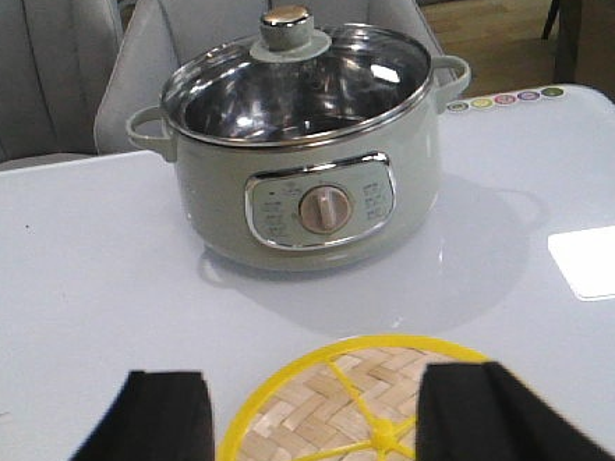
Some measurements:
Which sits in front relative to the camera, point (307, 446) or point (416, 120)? point (307, 446)
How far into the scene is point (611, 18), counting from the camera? about 1.497 metres
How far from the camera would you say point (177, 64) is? about 0.947 metres
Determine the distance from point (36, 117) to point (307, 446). about 1.275 metres
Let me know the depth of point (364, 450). about 0.412 metres
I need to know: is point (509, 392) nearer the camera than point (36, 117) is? yep
